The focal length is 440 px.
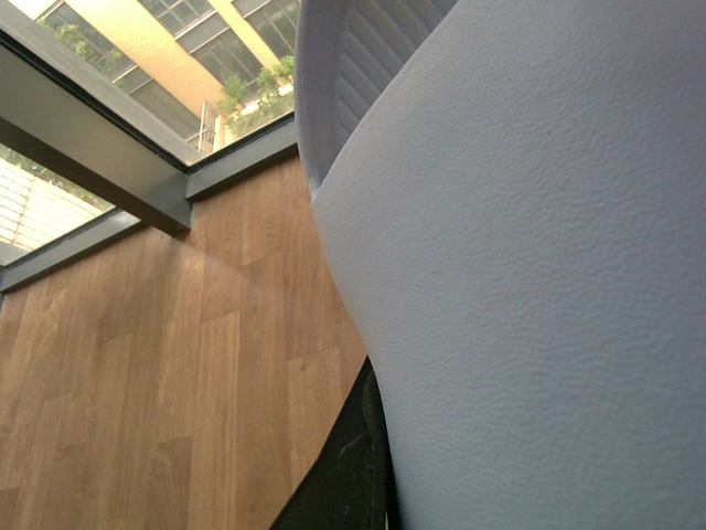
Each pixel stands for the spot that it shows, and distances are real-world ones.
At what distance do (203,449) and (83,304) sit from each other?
2.151 feet

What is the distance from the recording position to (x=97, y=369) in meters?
1.03

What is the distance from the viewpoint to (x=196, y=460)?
2.542 ft

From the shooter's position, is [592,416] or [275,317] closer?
[592,416]

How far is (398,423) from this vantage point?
73mm

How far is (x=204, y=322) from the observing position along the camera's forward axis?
0.91 m

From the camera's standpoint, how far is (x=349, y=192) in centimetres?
7.8

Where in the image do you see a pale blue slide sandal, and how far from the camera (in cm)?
(519, 276), 6.3 cm

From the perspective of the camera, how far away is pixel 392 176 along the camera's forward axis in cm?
7.0

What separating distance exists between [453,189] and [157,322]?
3.414ft

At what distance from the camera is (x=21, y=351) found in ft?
4.08

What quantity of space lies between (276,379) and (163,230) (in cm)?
52.1

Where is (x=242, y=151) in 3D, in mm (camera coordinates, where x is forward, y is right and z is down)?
(1052, -264, -285)

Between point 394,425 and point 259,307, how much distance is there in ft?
2.62

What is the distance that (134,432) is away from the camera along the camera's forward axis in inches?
34.76

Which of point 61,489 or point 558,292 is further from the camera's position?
point 61,489

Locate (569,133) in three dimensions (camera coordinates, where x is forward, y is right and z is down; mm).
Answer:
(61, 30, -19)

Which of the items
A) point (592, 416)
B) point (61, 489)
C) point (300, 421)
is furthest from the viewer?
point (61, 489)
